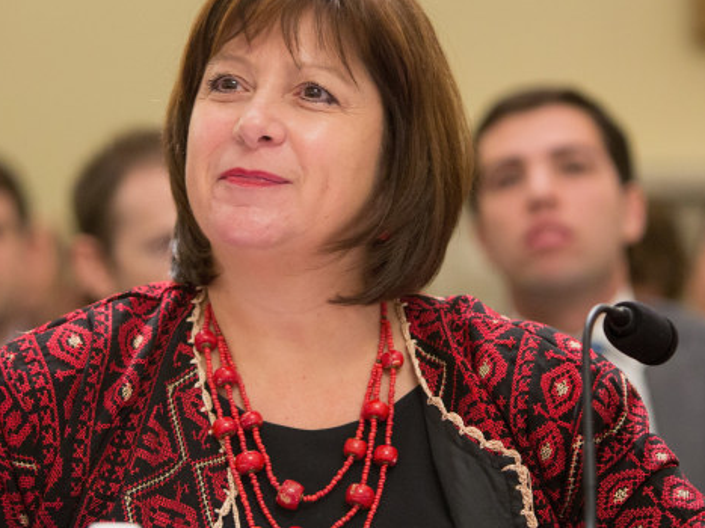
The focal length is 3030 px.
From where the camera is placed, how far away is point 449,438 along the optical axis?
151 inches

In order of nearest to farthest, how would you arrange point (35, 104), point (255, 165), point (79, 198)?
point (255, 165) → point (79, 198) → point (35, 104)

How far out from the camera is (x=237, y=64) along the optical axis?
3.85 metres

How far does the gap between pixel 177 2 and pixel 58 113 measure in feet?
1.74

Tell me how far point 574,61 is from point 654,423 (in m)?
3.77

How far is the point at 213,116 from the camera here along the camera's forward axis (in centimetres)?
382

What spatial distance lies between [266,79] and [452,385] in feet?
1.58

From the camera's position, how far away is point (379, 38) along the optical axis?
391 cm

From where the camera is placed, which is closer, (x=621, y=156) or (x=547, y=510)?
(x=547, y=510)

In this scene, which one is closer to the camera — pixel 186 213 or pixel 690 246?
pixel 186 213

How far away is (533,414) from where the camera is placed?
3.88m

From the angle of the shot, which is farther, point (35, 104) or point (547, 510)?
point (35, 104)

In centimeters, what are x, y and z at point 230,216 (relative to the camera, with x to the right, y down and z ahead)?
(-15, -6, 375)

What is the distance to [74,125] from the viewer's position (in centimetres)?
979

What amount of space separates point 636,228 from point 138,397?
355 centimetres

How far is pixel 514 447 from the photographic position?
3884 mm

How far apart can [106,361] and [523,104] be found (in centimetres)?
326

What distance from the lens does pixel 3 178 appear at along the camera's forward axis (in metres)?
8.11

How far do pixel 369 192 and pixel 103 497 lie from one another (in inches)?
21.6

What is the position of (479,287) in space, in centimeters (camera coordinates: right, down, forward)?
(40, 7, 959)

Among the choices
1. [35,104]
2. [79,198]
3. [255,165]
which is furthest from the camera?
[35,104]

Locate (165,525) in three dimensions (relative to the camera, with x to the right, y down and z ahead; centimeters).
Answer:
(-23, 32, 370)

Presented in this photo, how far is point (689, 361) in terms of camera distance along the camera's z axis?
21.0 feet
